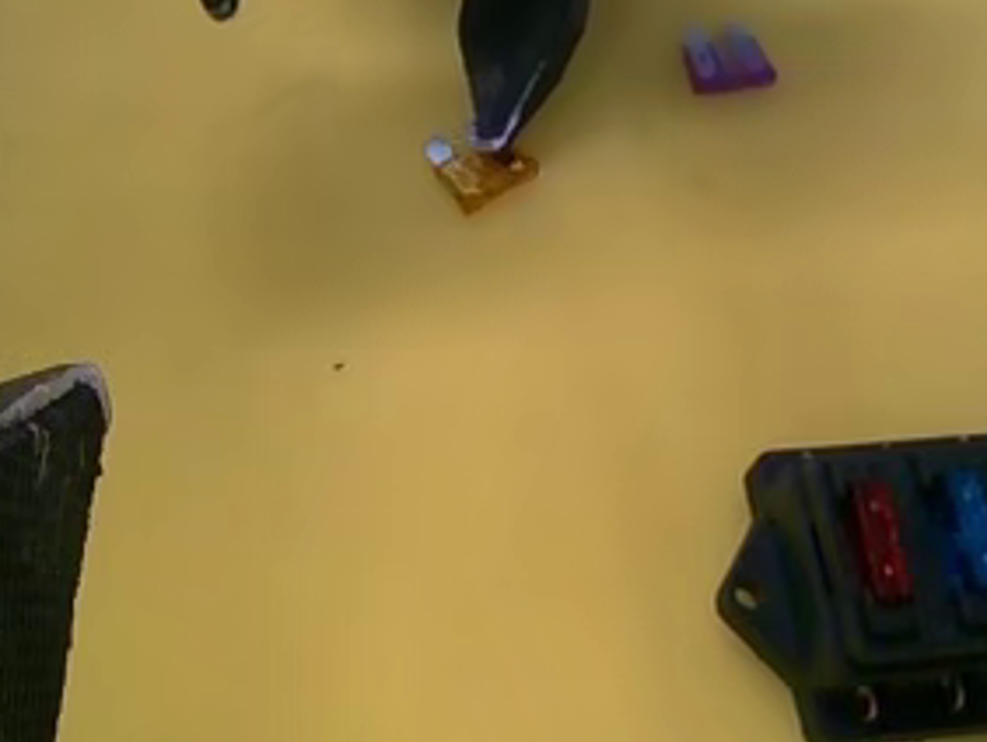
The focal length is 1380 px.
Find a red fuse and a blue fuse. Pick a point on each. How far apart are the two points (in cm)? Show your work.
Red fuse: pixel (876, 505), depth ≈ 21.7 cm
Blue fuse: pixel (985, 565), depth ≈ 21.3 cm
Offset across the image ≈ 1.8 cm
Depth offset = 21.7 - 21.3 = 0.4 cm
Total distance = sqrt(offset across the image^2 + depth offset^2) = sqrt(1.8^2 + 0.4^2) = 1.8 cm
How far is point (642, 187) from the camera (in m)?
0.283
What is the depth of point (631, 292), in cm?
27.0
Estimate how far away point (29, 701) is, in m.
0.085
